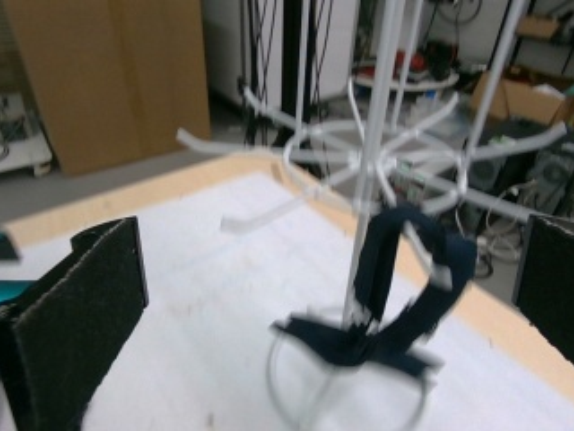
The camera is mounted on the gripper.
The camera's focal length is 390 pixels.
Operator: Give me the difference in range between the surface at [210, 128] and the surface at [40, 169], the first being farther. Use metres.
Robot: 0.5 metres.
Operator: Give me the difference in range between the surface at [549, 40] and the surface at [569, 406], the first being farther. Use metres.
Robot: 2.1 metres.
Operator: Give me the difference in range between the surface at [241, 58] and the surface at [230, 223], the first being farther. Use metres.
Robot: 1.6 metres.
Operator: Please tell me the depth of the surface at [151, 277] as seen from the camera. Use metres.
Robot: 0.4 metres.
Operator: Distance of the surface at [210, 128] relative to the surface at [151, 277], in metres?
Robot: 2.0 metres.
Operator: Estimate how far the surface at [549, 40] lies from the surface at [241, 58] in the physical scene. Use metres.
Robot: 1.9 metres.
